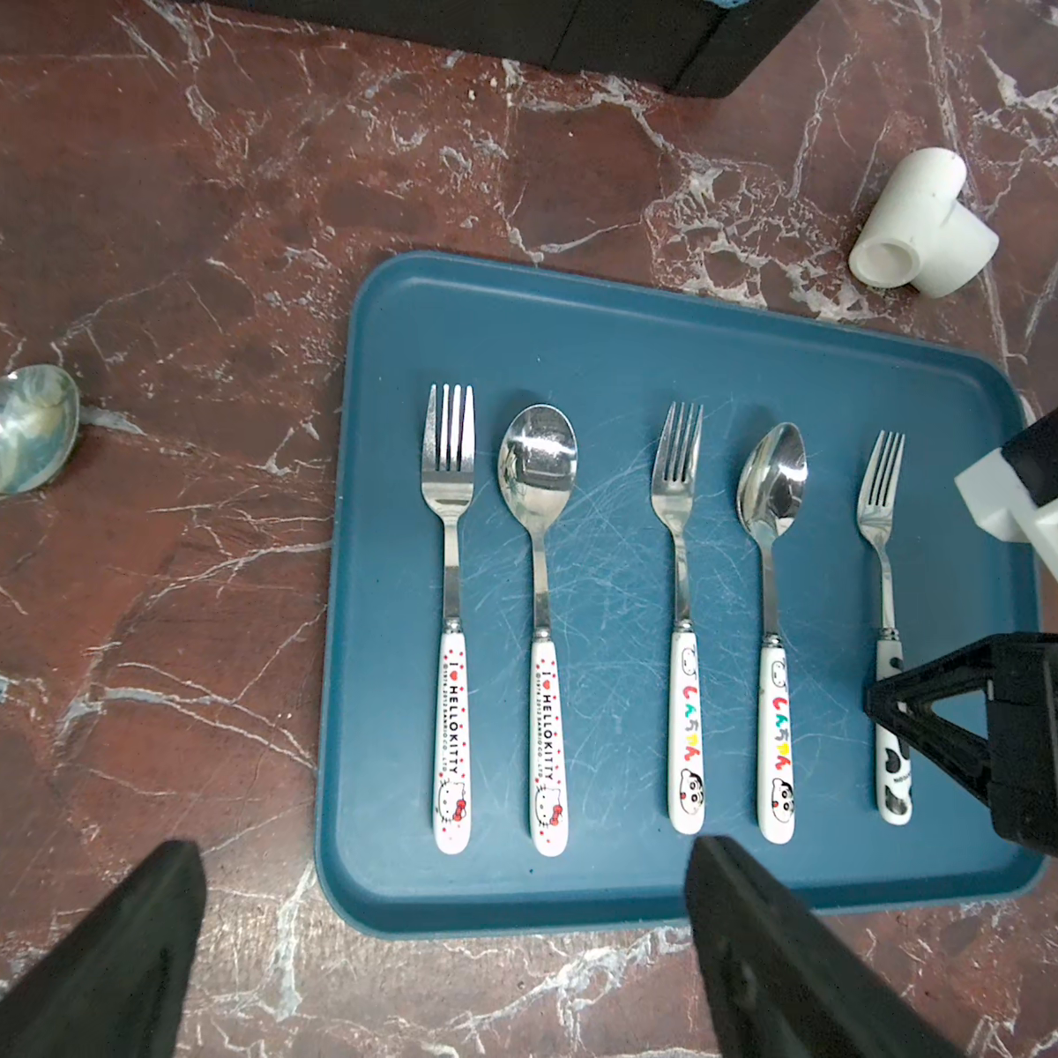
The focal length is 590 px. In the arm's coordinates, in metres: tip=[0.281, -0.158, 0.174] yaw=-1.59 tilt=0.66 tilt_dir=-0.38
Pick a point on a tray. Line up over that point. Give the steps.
Tray: at (607, 320)
Going straight down, the gripper lands at: (344, 712)
Offset right in the image ≈ 0.124 m
Offset up in the image ≈ 0.171 m
Image right, in the arm's axes = (cos(yaw), sin(yaw)) = (cos(-1.59), sin(-1.59)) = (-0.019, -1.000)
Image up, in the arm's axes = (-sin(yaw), cos(yaw)) = (1.000, -0.019)
Move = offset right × image right + offset up × image up = 0.124 × (-0.019, -1.000) + 0.171 × (1.000, -0.019) = (0.169, -0.127) m
New position = tip + move = (0.281, -0.158) + (0.169, -0.127) = (0.450, -0.285) m
Length of the move = √(0.169² + (-0.127)²) = 0.211 m
Lined up before the move (within 0.02 m)? 0.211 ≥ 0.02, so no
